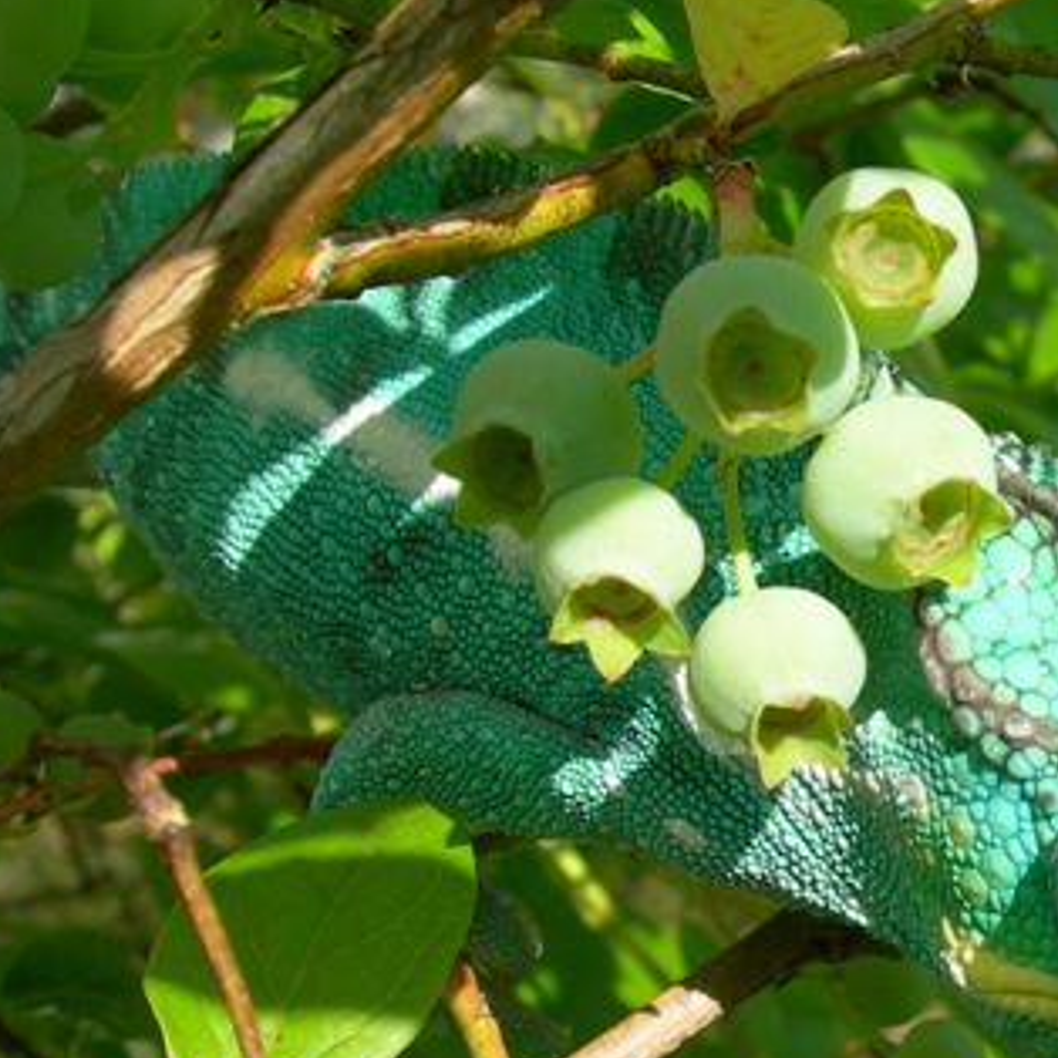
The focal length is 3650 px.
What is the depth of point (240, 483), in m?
0.248
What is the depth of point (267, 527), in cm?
24.6
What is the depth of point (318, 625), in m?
0.246
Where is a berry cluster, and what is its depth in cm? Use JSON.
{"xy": [749, 406], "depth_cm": 17.3}
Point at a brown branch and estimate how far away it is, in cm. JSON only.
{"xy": [766, 112], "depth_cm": 17.3}
